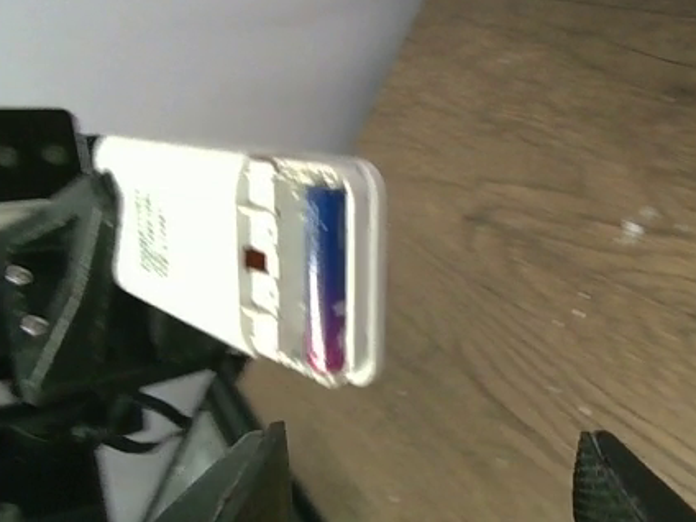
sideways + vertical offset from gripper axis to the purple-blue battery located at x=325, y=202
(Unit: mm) Shift 28 mm left and 20 mm up.
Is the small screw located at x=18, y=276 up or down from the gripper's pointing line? It's down in the gripper's frame.
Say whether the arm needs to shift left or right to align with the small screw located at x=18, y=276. Left, I think.
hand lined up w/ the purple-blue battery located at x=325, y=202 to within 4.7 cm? Yes.
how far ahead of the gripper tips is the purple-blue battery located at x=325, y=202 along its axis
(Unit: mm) The purple-blue battery located at x=325, y=202: 57 mm.
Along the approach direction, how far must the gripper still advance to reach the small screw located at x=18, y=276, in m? Around 0.127 m forward.
